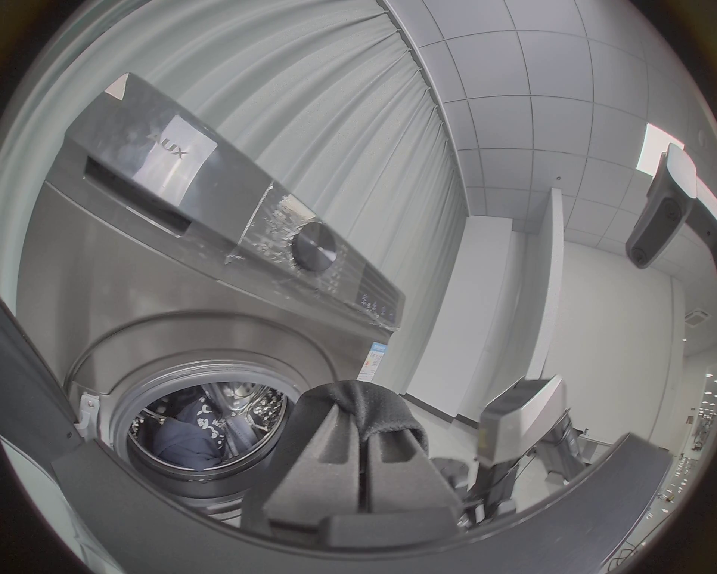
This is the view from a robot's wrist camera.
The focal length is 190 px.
Prompt: I need to know: is point (x=427, y=295) over 300 centimetres from the camera? (Y/N)
Response: N.

Prompt: What is the direct line distance between point (x=427, y=295) and point (x=264, y=270) (cm)? Roughly is fine. Don't use digits.
Response: Two hundred centimetres.

Prompt: What's the range from the camera to point (x=264, y=270) (cm)? Roughly is fine. Don't use digits.
Response: Twenty centimetres.

Prompt: Determine whether point (x=475, y=224) is positioned farther from the camera than point (x=516, y=376). (Y/N)
Response: Y.

Prompt: Give the depth of point (x=419, y=369) relative to the camera. (in cm) Roughly is fine. Don't use digits.
Response: Two hundred thirty-one centimetres.

Prompt: How much distance lies between point (x=193, y=373) and point (x=419, y=369), point to point (cm)? Roughly is fine. Don't use digits.
Response: Two hundred fifty-five centimetres.

Prompt: Depth of point (x=193, y=373) from the viewer (cm)? Roughly is fine. Don't use digits.
Response: Sixteen centimetres.

Prompt: Estimate how far point (x=516, y=376) lies from point (x=475, y=224) in the physical scene. (in cm) Roughly is fine. Don't use digits.
Response: Two hundred twenty centimetres.

